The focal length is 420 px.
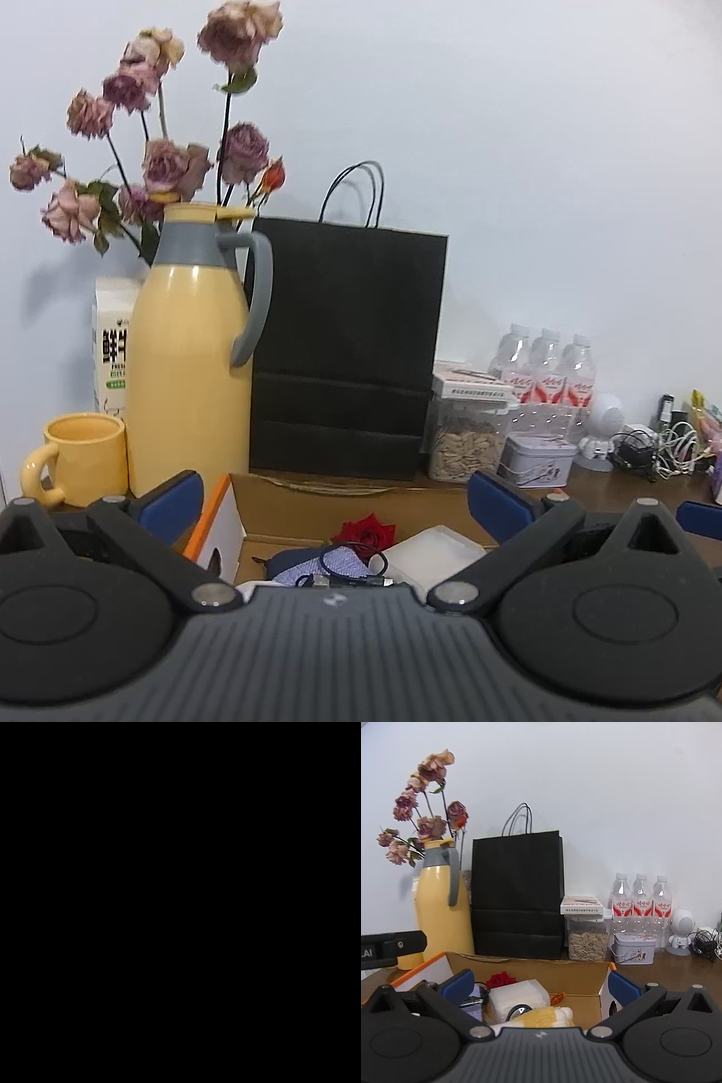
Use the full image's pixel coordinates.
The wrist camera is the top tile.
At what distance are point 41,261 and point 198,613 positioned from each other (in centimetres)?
76.7

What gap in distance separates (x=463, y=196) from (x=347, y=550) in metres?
0.54

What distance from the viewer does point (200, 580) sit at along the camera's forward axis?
0.199 feet

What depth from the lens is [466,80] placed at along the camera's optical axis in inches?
22.45

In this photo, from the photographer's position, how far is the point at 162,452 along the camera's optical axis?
36.7 cm

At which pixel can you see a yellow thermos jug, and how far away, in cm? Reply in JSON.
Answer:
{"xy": [190, 378], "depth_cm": 36.3}

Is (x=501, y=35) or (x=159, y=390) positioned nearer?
(x=159, y=390)

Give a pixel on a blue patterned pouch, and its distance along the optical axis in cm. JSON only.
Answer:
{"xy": [334, 562], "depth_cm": 28.2}

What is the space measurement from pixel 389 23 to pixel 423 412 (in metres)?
0.65

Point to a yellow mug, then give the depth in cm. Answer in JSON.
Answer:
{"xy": [84, 467], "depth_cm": 33.7}

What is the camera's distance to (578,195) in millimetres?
621

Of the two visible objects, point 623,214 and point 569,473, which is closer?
point 569,473

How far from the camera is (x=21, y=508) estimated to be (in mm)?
69

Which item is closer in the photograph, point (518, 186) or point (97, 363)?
point (97, 363)

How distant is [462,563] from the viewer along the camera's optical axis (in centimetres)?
29.1

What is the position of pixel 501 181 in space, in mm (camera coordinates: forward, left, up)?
(608, -232, 294)

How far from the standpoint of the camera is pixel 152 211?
0.39m

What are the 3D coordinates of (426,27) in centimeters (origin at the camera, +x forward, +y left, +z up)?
(54.5, -12.4, 58.1)

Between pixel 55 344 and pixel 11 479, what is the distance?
33.7cm

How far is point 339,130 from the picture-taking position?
0.57m
